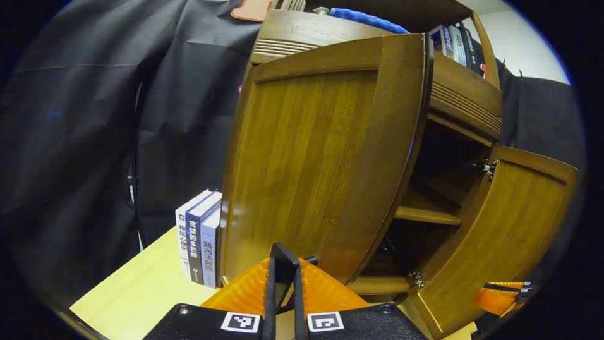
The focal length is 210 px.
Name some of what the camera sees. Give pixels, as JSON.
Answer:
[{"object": "blue cloth", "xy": [368, 18]}, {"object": "pale tabletop", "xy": [134, 303]}]

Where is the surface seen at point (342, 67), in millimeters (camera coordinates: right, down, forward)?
(36, -97, 147)

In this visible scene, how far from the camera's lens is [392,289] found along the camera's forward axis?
435 mm

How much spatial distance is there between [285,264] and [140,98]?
0.67m

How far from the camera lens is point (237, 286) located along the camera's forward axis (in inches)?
3.62

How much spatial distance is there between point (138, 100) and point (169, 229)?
0.55 m

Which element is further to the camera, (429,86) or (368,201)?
(368,201)

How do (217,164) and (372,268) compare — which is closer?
(372,268)

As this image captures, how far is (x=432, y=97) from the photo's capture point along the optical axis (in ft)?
0.90

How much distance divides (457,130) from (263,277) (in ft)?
1.35

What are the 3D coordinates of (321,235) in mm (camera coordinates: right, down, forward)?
(18, 63, 163)

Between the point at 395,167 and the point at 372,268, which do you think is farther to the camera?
the point at 372,268

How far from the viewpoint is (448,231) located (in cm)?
41.2

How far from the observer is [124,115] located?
396 mm

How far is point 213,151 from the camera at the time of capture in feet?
2.13

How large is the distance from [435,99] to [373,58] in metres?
0.24

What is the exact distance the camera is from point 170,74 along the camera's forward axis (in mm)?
480

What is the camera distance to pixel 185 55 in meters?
0.49
